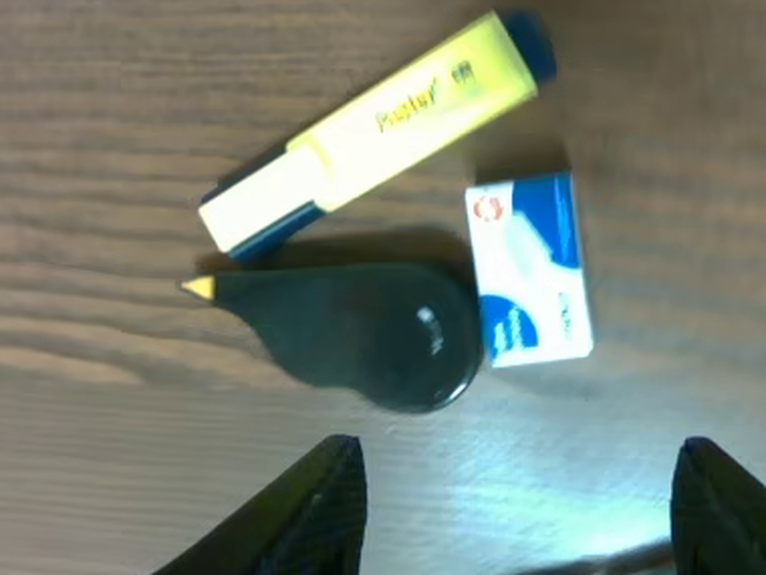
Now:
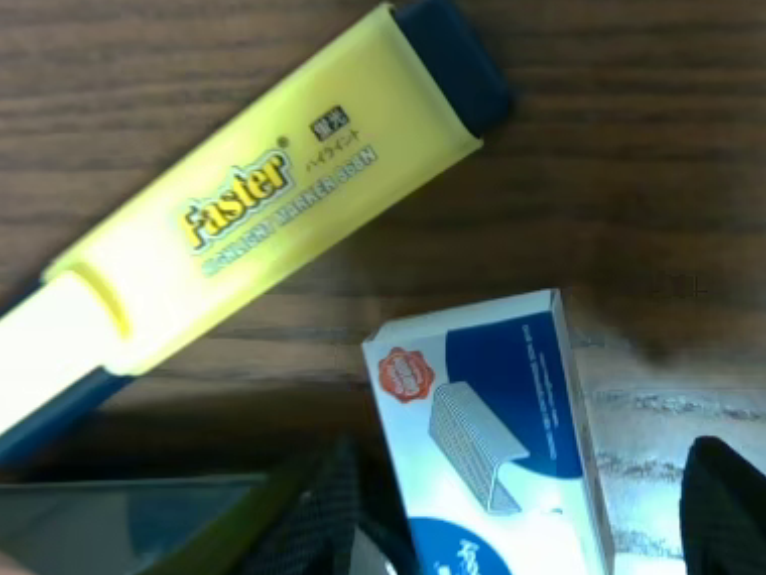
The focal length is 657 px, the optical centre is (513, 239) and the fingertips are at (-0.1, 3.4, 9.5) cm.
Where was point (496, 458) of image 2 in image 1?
[536, 254]
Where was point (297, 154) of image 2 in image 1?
[441, 87]
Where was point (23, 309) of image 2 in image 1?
[272, 165]
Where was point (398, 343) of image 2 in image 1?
[484, 193]
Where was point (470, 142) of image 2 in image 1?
[533, 90]
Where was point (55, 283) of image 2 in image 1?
[293, 151]
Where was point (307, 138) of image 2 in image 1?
[448, 79]
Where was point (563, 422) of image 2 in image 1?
[572, 238]
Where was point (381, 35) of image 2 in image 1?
[493, 26]
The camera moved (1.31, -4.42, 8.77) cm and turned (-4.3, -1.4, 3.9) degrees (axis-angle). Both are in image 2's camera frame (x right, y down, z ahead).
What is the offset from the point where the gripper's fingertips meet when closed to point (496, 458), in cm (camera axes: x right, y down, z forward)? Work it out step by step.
In image 1: (536, 254)
Lens distortion: small
Corrected for the turn = (536, 254) rotated by (4.3, 1.4, -3.9) degrees = (551, 203)
Parallax in y = 203 - 458 = -255 px
Pixels from centre = 203 - 239 = -36 px
Depth = (focal length * move down - pixels from centre * move ahead) / parallax = (657 * (-4.42) - (-36) * 8.77) / (-255) = (-2903.94 - (-315.72)) / (-255) = -2588.22 / (-255) = 10.1 cm
Right of the camera = (x - centre x) * depth / focal length = (496 - 513) * 10.1 / 657 = -0.3 cm
Down from the camera = (y - centre y) * depth / focal length = (458 - 239) * 10.1 / 657 = 3.4 cm
Offset = (right, down, depth) - fingertips = (-0.3, 3.4, 10.1) - (-0.1, 3.4, 9.5) = (-0.2, 0.0, 0.6) cm
Between the fingers? maybe
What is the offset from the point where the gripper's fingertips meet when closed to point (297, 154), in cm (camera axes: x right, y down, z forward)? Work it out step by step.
In image 1: (441, 87)
Lens distortion: small
Corrected for the turn = (441, 87) rotated by (4.3, 1.4, -3.9) degrees = (444, 39)
Parallax in x = 444 - 297 = 147 px
Pixels from centre = 444 - 513 = -69 px
Depth = (focal length * move right - pixels from centre * move ahead) / parallax = (657 * 1.31 - (-69) * 8.77) / 147 = (860.67 - (-605.13)) / 147 = 1465.8 / 147 = 10.0 cm
Right of the camera = (x - centre x) * depth / focal length = (297 - 513) * 10.0 / 657 = -3.3 cm
Down from the camera = (y - centre y) * depth / focal length = (154 - 239) * 10.0 / 657 = -1.3 cm
Offset = (right, down, depth) - fingertips = (-3.3, -1.3, 10.0) - (-0.1, 3.4, 9.5) = (-3.2, -4.7, 0.5) cm
Between the fingers? no
